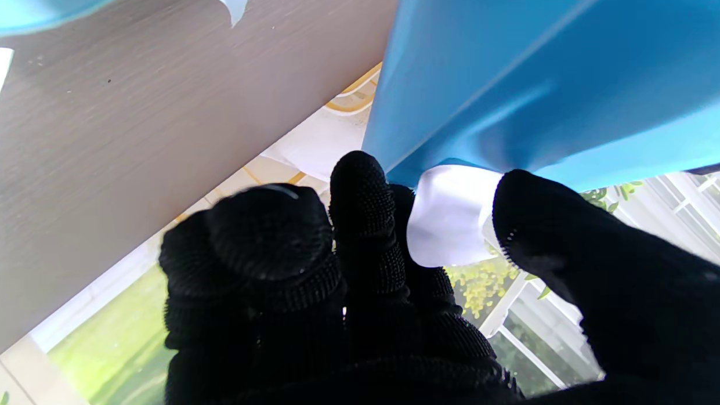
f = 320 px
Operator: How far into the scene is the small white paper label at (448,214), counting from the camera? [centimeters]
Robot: 11.6
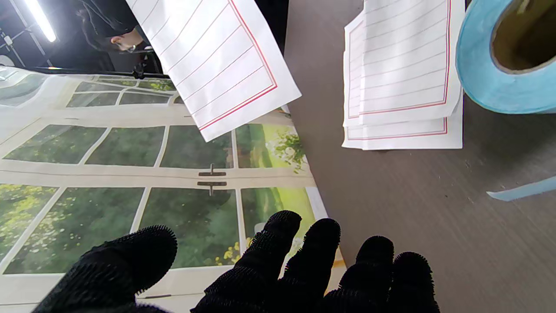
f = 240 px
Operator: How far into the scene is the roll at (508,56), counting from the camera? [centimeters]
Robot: 12.8
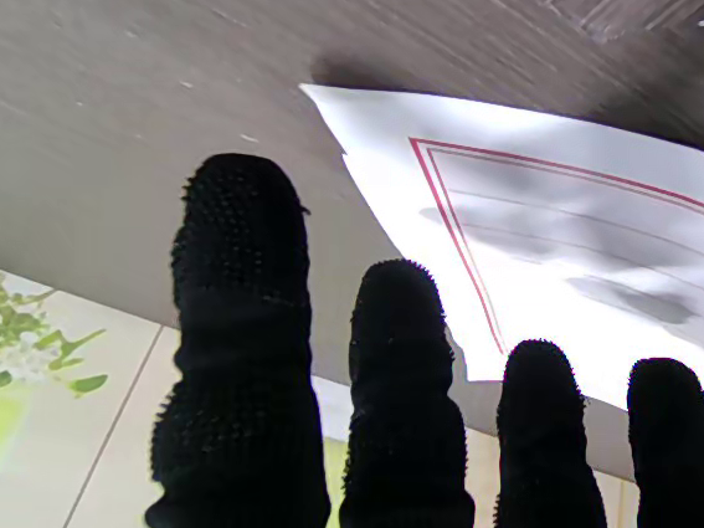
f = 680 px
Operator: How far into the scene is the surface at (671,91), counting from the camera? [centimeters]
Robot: 9.1
